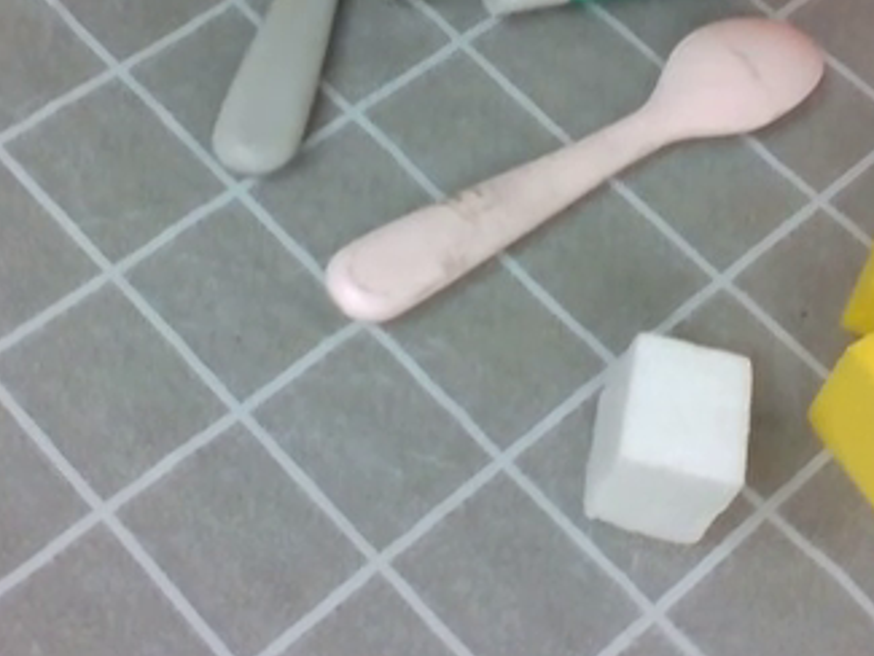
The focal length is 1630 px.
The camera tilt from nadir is 30°.
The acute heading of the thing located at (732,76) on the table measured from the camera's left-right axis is 34°.
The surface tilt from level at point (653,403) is 2°.
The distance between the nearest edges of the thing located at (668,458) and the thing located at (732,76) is 5 centimetres.
